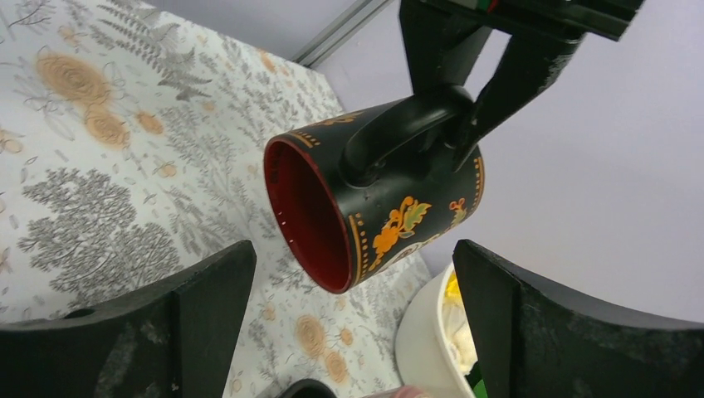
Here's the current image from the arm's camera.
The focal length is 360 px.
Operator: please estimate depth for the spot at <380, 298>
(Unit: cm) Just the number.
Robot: 47.1
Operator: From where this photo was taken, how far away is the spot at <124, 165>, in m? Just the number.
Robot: 0.262
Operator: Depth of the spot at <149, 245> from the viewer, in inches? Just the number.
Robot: 9.8
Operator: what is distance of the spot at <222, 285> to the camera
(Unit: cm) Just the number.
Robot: 11.4
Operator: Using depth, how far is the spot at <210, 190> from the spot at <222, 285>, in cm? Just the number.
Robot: 22.6
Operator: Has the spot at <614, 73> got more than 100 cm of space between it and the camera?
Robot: No.
